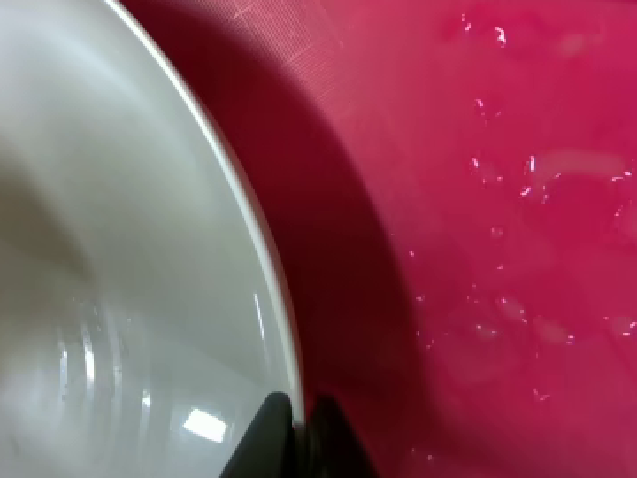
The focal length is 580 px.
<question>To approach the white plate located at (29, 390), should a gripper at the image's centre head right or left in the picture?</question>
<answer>left</answer>
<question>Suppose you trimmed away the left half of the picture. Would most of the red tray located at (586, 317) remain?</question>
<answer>yes</answer>
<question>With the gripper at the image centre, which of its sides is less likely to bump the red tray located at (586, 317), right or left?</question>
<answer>left</answer>
